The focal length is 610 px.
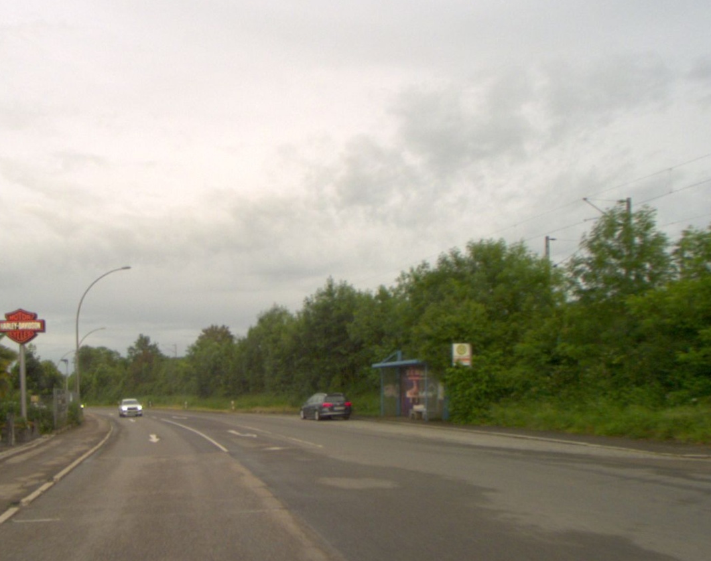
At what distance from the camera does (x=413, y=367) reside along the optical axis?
1298 inches

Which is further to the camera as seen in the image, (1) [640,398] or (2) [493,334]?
(2) [493,334]

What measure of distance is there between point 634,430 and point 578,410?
3.88m

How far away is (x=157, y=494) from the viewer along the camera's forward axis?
9.65 m

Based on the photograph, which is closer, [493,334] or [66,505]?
[66,505]

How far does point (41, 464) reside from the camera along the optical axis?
532 inches

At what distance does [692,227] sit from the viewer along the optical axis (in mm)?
21580

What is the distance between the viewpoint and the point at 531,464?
13440 millimetres

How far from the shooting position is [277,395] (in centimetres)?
5133

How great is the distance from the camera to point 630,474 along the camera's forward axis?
11.8 metres

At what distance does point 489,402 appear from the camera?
27.0 meters

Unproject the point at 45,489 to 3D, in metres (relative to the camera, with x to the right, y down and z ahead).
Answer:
(-5.61, 3.70, 9.71)

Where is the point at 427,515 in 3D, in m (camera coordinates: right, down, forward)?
(0.89, 3.05, 8.04)

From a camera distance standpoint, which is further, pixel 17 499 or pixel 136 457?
pixel 136 457

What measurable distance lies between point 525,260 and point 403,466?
19050 mm

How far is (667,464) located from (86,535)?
38.7 ft

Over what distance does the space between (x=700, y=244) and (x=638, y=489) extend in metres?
12.9

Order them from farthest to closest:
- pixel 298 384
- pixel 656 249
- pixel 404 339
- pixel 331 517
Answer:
1. pixel 298 384
2. pixel 404 339
3. pixel 656 249
4. pixel 331 517

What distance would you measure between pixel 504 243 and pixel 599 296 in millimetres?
9622

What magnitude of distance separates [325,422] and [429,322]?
6529 millimetres

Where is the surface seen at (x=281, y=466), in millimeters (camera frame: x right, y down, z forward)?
(-1652, 4074, 13183)

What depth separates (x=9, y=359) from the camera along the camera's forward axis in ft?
54.2

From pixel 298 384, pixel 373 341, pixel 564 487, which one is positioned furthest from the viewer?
pixel 298 384
